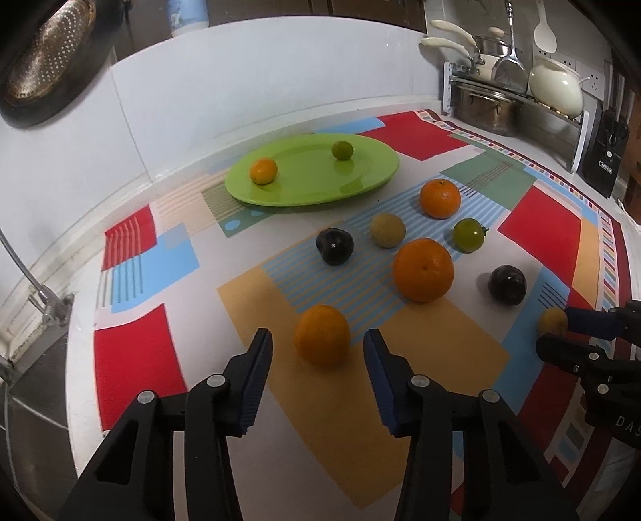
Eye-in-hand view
Q1. Roughly how far is the spot at <438, 92> from the spot at <343, 270> in the actual scene in inches? Digits only.
A1. 26.5

Q2. Need depth of the spot at <272, 444> from the camera. Use inches. Digits only.
A2. 4.2

Q3. How far does the spot at <438, 92> lie from the point of view of this shot in inches? Digits only.
A3. 19.4

Q4. Please determine whether the spot at <433, 289> is closer to the camera than the spot at <139, 251>. Yes or no?
A4. yes

Q5. Of the spot at <372, 426> and the spot at <105, 290>, which has the smaller depth?
A5. spot at <372, 426>

Q6. More than 5 inches between the camera and the spot at <343, 270>? Yes or no?
A6. yes

Q7. Measure how far the spot at <272, 444> and the spot at <105, 290> are from each other. Use inches. Digits only.
A7. 9.0

